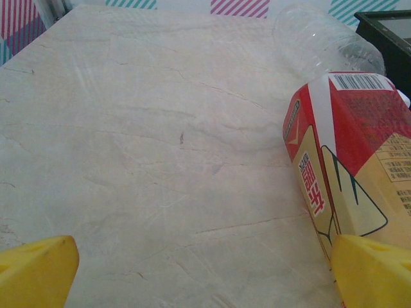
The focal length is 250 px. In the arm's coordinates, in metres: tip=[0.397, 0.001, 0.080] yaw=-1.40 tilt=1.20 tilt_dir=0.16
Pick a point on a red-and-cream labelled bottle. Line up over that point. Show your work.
Red-and-cream labelled bottle: at (353, 167)
Where the gripper would land: (200, 292)
Error right in the picture ~ 0.073 m
Error up in the picture ~ 0.041 m
Picture right, in the arm's axes = (cos(yaw), sin(yaw)) = (cos(-1.40), sin(-1.40)) = (0.170, -0.985)
Picture up, in the arm's axes = (-sin(yaw), cos(yaw)) = (0.985, 0.170)
Move = error right * picture right + error up * picture up = 0.073 * (0.170, -0.985) + 0.041 * (0.985, 0.170) = (0.053, -0.065) m
Goal = tip + move = (0.397, 0.001) + (0.053, -0.065) = (0.450, -0.064) m
Distance to move = sqrt(0.053**2 + (-0.065)**2) = 0.084 m
Lined up before the move (within 0.02 m)? 0.084 >= 0.02, so no
